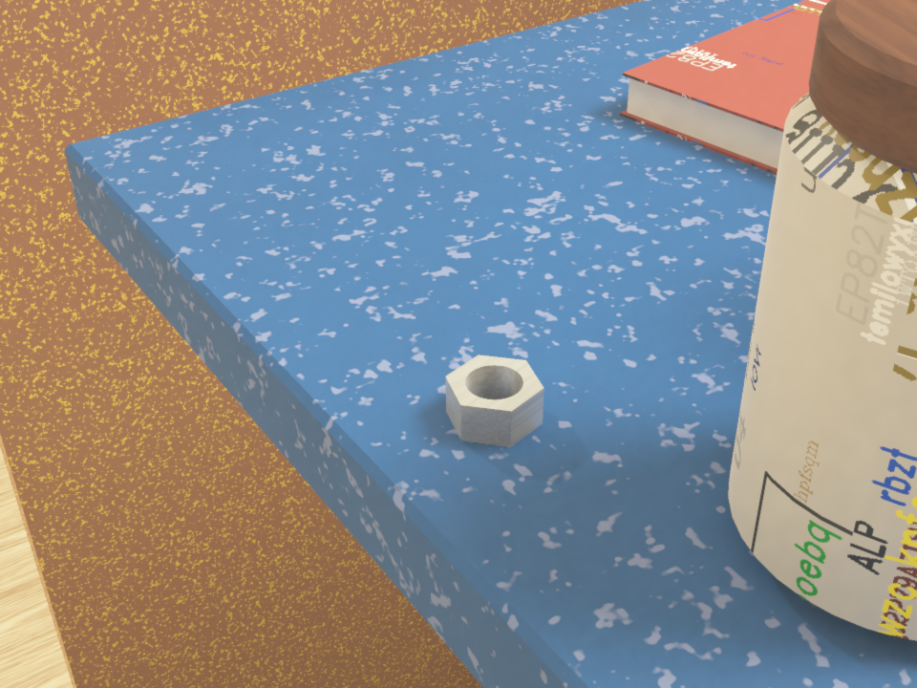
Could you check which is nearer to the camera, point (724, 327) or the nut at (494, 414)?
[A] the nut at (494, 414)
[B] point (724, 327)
A

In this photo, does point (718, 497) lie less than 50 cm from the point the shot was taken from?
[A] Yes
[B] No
A

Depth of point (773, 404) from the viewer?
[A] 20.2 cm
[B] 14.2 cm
A

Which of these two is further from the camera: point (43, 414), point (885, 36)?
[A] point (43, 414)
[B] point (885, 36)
A

